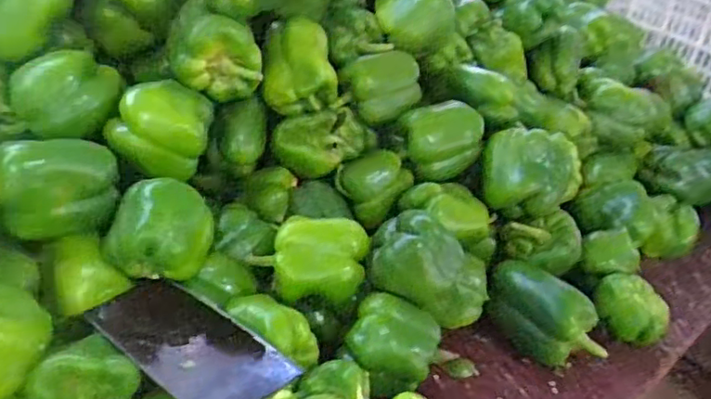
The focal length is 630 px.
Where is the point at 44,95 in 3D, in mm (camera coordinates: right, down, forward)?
(-297, -100, 599)

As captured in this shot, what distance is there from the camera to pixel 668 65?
1205 mm

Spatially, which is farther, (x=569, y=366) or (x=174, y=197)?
(x=569, y=366)

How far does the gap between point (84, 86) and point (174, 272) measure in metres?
0.206

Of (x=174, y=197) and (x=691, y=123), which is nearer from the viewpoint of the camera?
(x=174, y=197)

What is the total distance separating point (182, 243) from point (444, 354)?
312 millimetres

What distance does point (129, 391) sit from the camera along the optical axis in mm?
509

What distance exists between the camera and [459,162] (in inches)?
29.78

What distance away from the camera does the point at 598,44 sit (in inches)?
46.41

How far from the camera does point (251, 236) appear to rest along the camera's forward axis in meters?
0.661

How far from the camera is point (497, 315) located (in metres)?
0.719

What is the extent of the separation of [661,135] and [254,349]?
91.2 cm

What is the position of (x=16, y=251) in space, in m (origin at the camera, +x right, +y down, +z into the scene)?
(-0.301, 0.046, 0.557)

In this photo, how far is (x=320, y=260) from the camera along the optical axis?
0.612 meters

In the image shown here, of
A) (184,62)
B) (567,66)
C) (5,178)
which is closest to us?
(5,178)

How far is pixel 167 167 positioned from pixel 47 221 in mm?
119

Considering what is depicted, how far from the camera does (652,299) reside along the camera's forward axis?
2.393ft

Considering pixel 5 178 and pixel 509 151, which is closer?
pixel 5 178

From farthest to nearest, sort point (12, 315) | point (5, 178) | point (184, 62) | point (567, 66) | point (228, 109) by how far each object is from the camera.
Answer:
point (567, 66), point (228, 109), point (184, 62), point (5, 178), point (12, 315)

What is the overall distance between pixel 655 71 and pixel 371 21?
0.721 m

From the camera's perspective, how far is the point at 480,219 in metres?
0.688

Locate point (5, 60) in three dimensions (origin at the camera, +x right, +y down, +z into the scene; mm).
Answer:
(-359, -142, 643)

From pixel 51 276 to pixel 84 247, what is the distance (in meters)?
0.038
